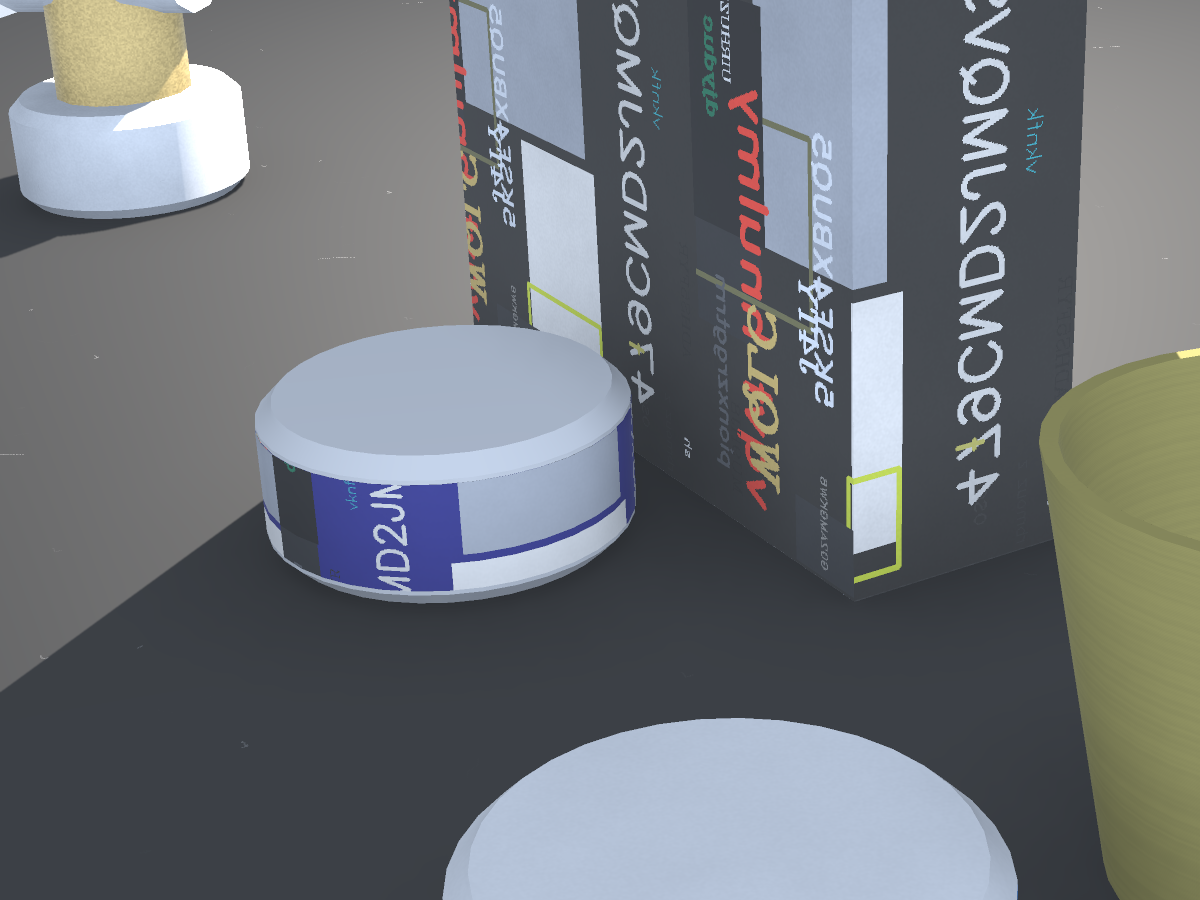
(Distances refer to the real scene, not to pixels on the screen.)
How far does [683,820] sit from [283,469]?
0.570 feet

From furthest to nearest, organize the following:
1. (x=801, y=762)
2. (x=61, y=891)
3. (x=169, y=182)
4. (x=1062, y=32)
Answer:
(x=169, y=182) > (x=1062, y=32) > (x=61, y=891) > (x=801, y=762)

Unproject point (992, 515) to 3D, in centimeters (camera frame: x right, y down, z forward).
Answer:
(8.5, 1.4, 48.7)

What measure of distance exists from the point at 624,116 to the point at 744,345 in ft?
0.21

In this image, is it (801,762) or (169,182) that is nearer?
(801,762)

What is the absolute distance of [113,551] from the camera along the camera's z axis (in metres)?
0.52

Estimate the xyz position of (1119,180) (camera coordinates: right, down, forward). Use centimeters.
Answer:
(17.0, -8.8, 73.4)

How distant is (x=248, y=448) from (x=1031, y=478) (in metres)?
0.20

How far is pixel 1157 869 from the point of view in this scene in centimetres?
35.9

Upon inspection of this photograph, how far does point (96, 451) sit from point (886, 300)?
222 mm

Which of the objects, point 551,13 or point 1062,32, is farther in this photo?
point 551,13

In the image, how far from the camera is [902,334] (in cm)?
45.7

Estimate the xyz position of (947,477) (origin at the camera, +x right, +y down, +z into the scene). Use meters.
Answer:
(0.074, 0.006, 0.477)

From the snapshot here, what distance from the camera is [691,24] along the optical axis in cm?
47.9

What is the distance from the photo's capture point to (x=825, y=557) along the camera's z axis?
0.48 m

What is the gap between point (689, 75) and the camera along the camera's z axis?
485mm

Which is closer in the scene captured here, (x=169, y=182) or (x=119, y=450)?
(x=119, y=450)

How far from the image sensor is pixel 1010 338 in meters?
0.47

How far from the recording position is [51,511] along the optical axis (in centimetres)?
53.9

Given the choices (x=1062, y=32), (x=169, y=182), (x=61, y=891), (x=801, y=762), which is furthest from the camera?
(x=169, y=182)

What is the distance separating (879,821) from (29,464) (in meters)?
0.30

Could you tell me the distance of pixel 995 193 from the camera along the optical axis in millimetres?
457

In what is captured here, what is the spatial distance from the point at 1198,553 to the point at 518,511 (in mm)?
187
